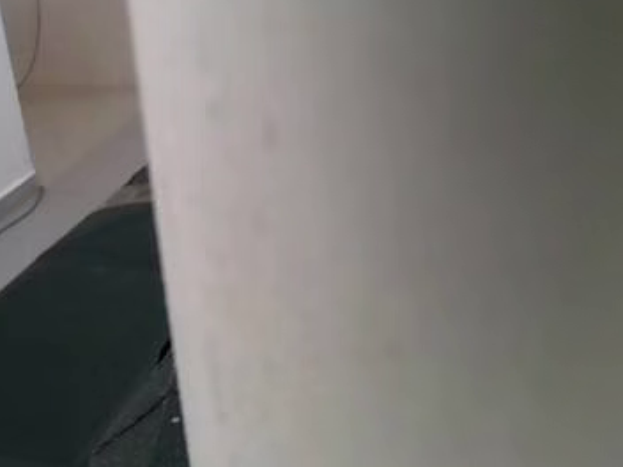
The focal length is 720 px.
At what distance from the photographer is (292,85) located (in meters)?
0.043

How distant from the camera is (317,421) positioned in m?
0.053

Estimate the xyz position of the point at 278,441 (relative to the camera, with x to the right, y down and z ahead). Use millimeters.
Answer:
(-2, 16, 55)

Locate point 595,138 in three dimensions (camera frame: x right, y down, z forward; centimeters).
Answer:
(1.7, -0.6, 4.2)

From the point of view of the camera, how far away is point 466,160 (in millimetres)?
43

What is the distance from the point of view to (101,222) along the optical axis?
65.3cm

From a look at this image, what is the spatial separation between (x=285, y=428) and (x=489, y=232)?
0.022 metres

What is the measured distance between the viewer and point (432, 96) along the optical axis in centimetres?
4.1

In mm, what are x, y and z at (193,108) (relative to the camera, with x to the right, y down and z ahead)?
(-8, -8, 47)

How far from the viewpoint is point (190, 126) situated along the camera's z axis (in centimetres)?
4.7

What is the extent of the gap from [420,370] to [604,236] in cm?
1.5

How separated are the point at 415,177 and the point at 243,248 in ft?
0.043

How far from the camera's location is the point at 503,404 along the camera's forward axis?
0.051 meters

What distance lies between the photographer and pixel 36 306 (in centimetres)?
53.8

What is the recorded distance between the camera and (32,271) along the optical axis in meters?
0.585
